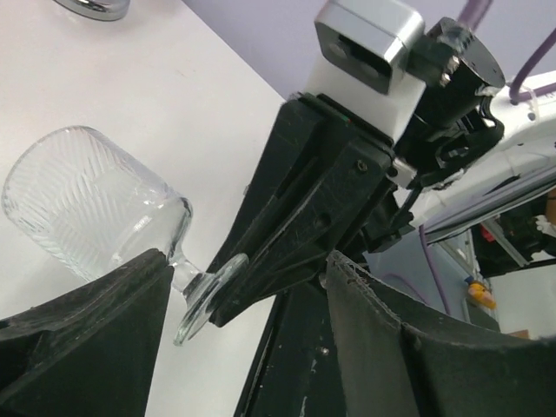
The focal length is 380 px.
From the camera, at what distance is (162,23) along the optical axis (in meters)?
0.635

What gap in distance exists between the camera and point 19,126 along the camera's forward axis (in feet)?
1.242

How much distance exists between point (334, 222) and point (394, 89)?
73 mm

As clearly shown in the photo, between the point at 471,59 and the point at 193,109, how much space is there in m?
0.443

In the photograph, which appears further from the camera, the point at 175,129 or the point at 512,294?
the point at 512,294

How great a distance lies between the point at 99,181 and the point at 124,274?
3.02 inches

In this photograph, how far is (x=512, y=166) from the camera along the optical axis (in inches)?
18.29

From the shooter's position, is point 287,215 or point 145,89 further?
point 145,89

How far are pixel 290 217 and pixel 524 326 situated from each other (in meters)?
2.832

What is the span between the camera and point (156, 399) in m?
0.342

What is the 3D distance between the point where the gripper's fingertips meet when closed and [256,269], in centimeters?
5.5

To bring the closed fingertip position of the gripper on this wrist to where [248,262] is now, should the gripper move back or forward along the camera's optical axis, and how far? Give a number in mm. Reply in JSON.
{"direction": "forward", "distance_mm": 58}

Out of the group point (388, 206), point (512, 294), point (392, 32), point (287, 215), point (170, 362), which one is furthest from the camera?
point (512, 294)

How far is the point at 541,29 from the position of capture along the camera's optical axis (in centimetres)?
62.7

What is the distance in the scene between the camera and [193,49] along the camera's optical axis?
656 millimetres

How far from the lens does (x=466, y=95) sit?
22.4 cm

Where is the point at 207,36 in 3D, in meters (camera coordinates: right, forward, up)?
(-0.135, 0.709, 0.327)

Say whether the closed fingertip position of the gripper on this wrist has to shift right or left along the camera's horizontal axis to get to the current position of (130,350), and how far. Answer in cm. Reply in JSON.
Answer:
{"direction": "left", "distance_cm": 2.9}

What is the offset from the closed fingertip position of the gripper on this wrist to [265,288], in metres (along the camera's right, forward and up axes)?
(0.005, 0.069, -0.028)

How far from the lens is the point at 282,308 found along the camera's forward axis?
499 millimetres

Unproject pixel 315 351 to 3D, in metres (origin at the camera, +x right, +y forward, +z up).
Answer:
(0.049, 0.498, -0.189)

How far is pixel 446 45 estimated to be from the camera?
0.165 metres

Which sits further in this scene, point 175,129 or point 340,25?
point 175,129

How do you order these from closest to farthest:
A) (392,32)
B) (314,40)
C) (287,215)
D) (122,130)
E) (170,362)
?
(392,32) < (287,215) < (170,362) < (122,130) < (314,40)

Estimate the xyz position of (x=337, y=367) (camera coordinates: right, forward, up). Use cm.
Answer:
(8.0, 50.9, -21.5)

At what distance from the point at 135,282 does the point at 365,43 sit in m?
0.130

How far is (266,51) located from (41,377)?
79.1cm
